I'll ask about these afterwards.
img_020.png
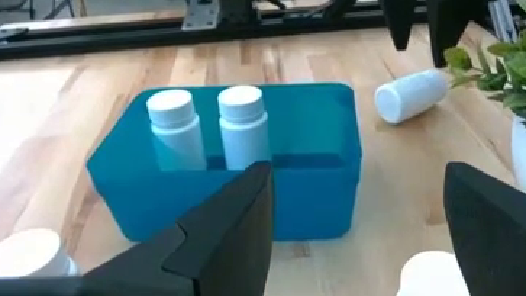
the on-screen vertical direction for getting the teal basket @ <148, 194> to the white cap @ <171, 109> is up
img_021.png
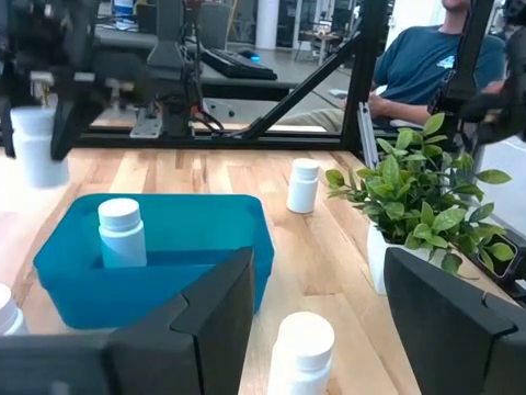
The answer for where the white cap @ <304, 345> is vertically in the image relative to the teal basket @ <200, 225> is down.
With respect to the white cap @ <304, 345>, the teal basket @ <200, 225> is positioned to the left in the frame.
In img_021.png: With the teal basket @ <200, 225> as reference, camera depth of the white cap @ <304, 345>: closer.
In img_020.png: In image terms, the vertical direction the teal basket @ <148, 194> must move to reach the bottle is up.
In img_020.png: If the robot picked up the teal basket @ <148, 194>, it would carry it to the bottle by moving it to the right in the frame.
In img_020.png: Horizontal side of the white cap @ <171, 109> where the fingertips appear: right
